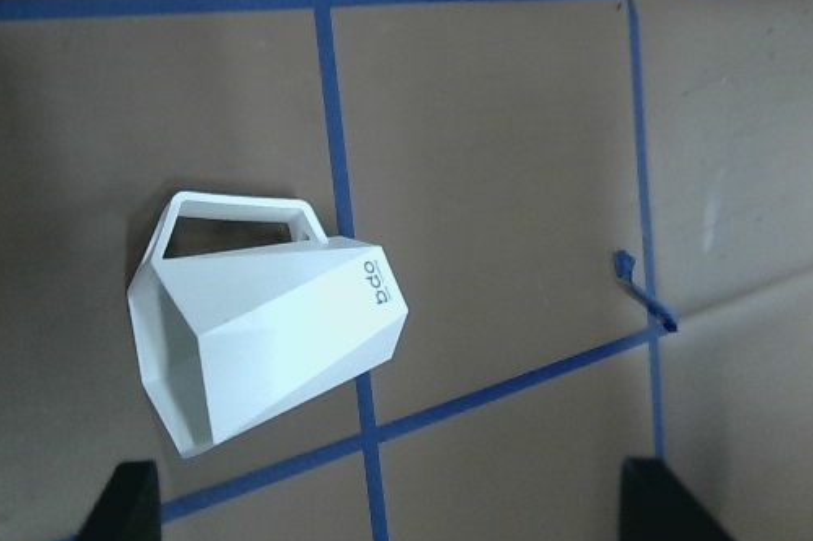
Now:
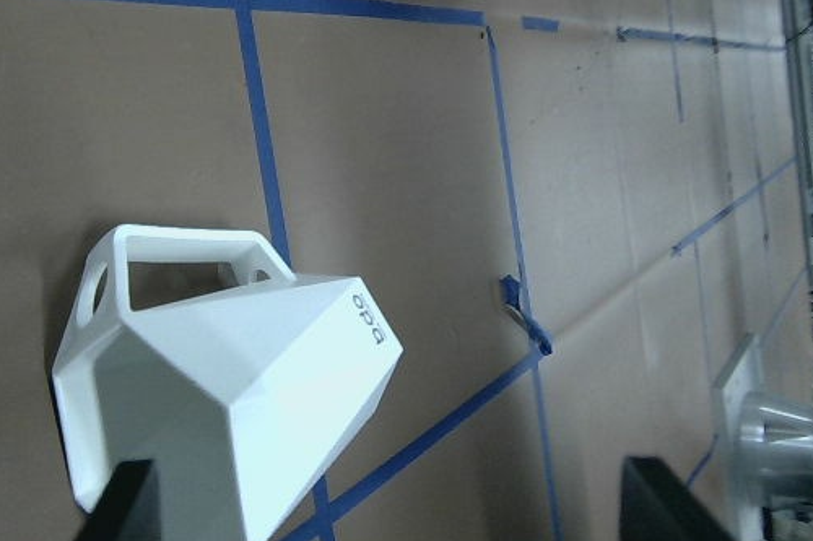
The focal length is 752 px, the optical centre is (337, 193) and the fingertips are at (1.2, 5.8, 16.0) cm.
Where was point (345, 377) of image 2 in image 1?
[332, 328]
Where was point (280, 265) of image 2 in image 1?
[317, 230]
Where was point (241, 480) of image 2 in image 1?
[207, 391]
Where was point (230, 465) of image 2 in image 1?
[202, 380]
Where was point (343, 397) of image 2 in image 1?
[327, 343]
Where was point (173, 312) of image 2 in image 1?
[190, 263]
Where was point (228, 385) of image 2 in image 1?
[204, 322]
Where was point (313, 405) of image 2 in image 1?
[290, 345]
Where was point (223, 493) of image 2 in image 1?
[200, 397]
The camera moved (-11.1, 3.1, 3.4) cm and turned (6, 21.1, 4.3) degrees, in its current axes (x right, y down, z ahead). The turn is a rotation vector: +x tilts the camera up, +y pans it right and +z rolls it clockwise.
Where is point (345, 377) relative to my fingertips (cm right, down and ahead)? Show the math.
Match in image 1: (332, 328)
Lens distortion: small
Without the rotation = (332, 328) rotated by (-6, -21.1, -4.3) degrees = (52, 436)
Shift in x = 52 - 345 = -293 px
Pixels from centre = 52 - 337 = -285 px
Depth = (focal length * move right - pixels from centre * move ahead) / shift = (752 * (-11.1) - (-285) * 3.4) / (-293) = (-8347.2 - (-969)) / (-293) = -7378.2 / (-293) = 25.2 cm
Right of the camera = (x - centre x) * depth / focal length = (345 - 337) * 25.2 / 752 = 0.3 cm
Down from the camera = (y - centre y) * depth / focal length = (377 - 193) * 25.2 / 752 = 6.2 cm
Offset = (right, down, depth) - fingertips = (0.3, 6.2, 25.2) - (1.2, 5.8, 16.0) = (-0.9, 0.4, 9.2) cm
If I closed now, would that point be between the fingertips? no
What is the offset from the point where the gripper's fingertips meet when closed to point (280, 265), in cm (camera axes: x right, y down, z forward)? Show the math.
Match in image 1: (317, 230)
Lens distortion: small
Without the rotation = (317, 230) rotated by (-6, -21.1, -4.3) degrees = (28, 330)
Shift in x = 28 - 280 = -252 px
Pixels from centre = 28 - 337 = -309 px
Depth = (focal length * move right - pixels from centre * move ahead) / shift = (752 * (-11.1) - (-309) * 3.4) / (-252) = (-8347.2 - (-1050.6)) / (-252) = -7296.6 / (-252) = 29.0 cm
Right of the camera = (x - centre x) * depth / focal length = (280 - 337) * 29.0 / 752 = -2.2 cm
Down from the camera = (y - centre y) * depth / focal length = (265 - 193) * 29.0 / 752 = 2.8 cm
Offset = (right, down, depth) - fingertips = (-2.2, 2.8, 29.0) - (1.2, 5.8, 16.0) = (-3.4, -3.0, 13.0) cm
If I closed now, would that point be between the fingertips? no
